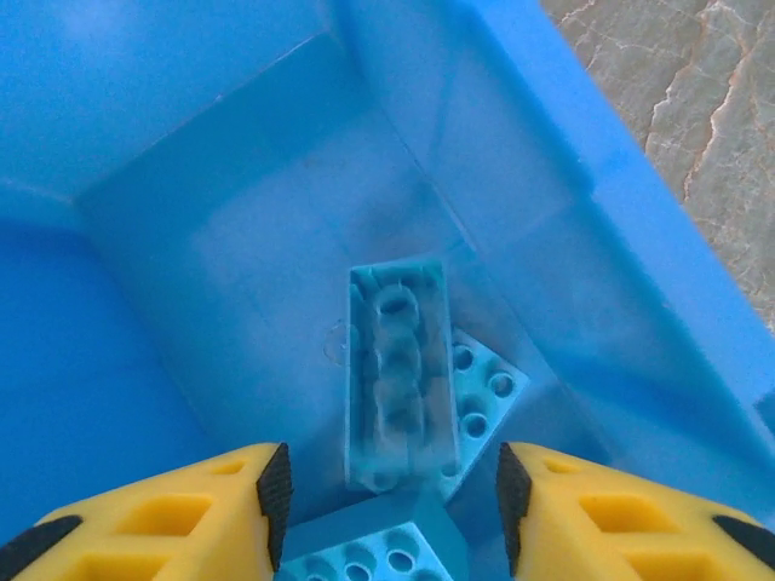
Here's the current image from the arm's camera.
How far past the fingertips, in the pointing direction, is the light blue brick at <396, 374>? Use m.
0.056
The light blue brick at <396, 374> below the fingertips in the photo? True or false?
false
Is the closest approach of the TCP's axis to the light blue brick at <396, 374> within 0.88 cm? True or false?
false
